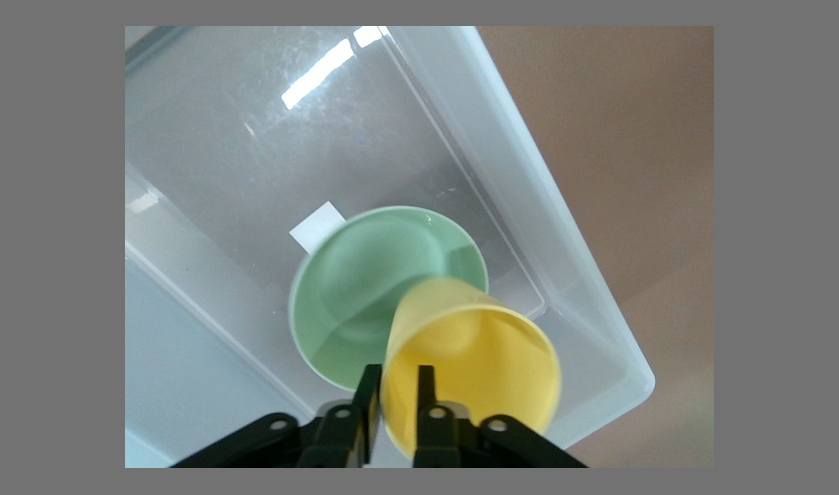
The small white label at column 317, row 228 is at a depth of 0.240 meters.
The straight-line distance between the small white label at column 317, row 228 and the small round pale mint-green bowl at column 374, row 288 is 0.058 meters.
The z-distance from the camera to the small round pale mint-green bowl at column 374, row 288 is 0.254 meters.
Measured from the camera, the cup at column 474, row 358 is 0.222 meters away.
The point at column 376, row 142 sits 0.226 meters from the camera.
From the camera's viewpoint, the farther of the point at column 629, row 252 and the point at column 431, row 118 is the point at column 629, row 252.
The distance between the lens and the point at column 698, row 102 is 0.247 meters.
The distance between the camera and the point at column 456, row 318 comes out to 0.232 meters.
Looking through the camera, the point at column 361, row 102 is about 0.217 meters away.
